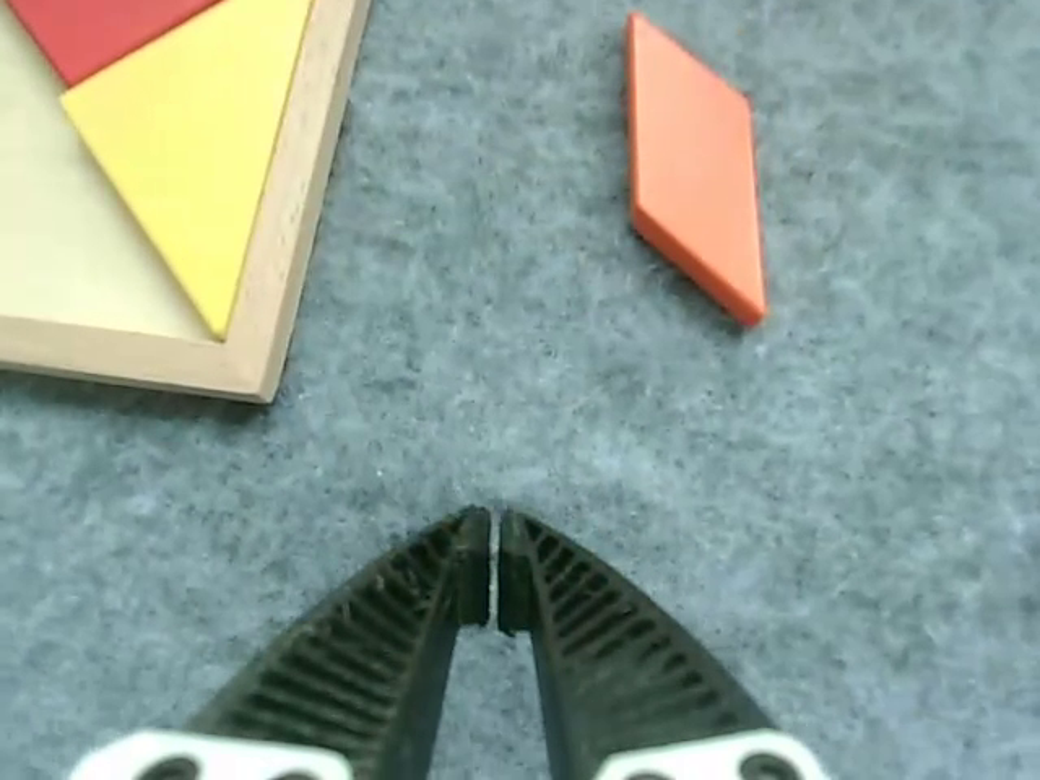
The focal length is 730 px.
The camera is 0.145 m above the table.
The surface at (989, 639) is 0.000 m above the table.
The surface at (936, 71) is 0.000 m above the table.
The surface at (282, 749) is 0.065 m above the table.
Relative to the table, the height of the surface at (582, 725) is 0.058 m.
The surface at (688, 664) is 0.049 m above the table.
